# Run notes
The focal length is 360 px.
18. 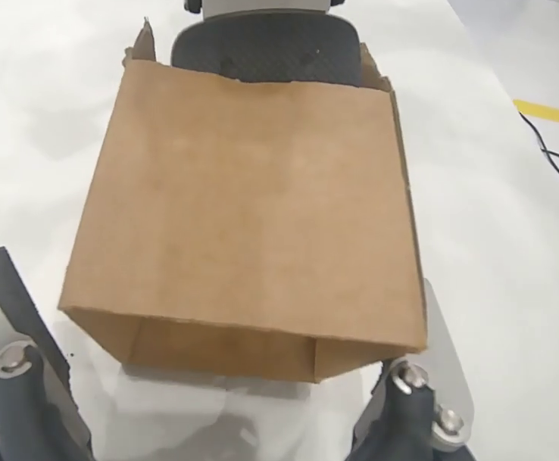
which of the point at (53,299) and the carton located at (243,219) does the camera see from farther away The point at (53,299) is the more distant one.
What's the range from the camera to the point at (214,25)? Maybe 4.7 in.
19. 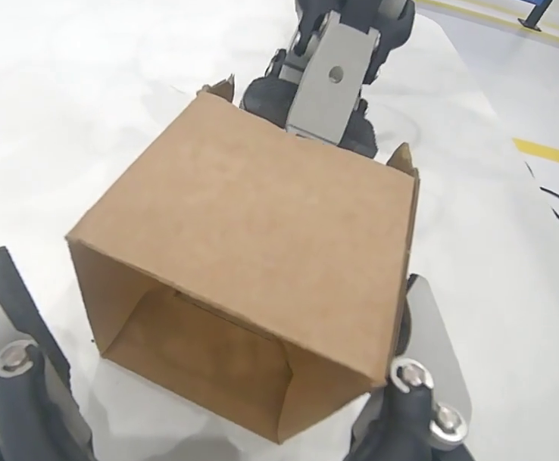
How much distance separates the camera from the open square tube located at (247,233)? Somewhere near 3.7 in.
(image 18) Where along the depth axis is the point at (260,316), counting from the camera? Estimated at 3.0 in.
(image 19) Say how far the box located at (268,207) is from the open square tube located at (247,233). Approximately 0.4 in.
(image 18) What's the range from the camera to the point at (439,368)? I'd say 3.5 in.
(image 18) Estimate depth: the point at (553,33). Depth: 89.0 in.
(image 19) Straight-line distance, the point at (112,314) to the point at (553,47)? Just about 136.6 in.
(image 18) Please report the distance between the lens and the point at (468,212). Around 9.7 in.
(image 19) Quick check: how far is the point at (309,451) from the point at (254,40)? It's about 13.8 in.
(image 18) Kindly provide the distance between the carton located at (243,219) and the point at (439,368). I get 2.3 in.
